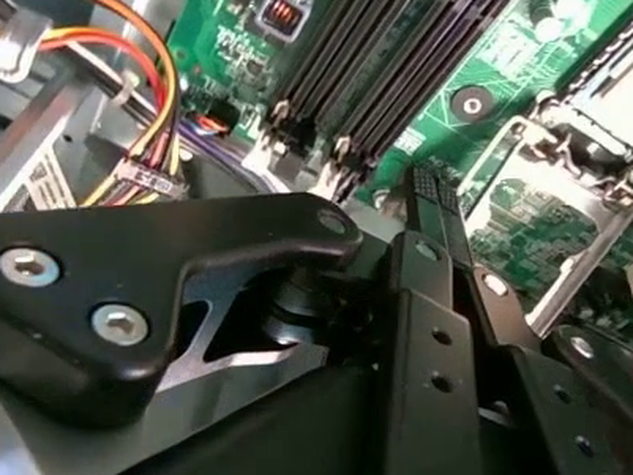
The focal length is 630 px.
* **camera proximity the surface at 303,406 vs the surface at 333,346:** the surface at 303,406
* **the surface at 86,103 / the surface at 43,68 distance:** 13 mm
* **the surface at 605,248 depth estimate:** 187 mm
